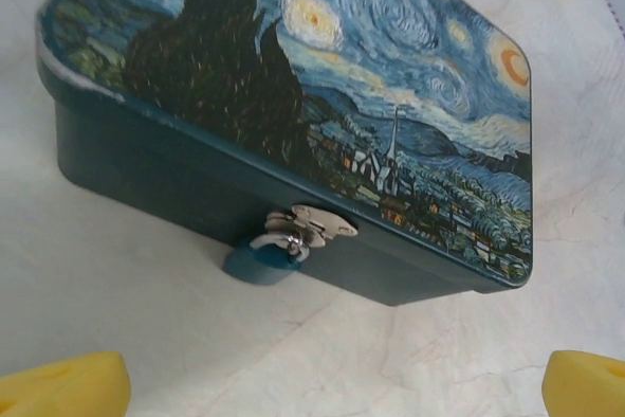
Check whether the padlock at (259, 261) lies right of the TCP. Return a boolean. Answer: false
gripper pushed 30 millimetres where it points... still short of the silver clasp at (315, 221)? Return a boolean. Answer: true
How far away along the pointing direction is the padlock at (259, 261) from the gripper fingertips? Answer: Along the tool axis, the padlock at (259, 261) sits beyond the tool tip by 2.6 inches.
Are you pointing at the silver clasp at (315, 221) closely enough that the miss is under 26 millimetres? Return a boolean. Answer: true
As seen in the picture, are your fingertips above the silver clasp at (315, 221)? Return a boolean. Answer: False.
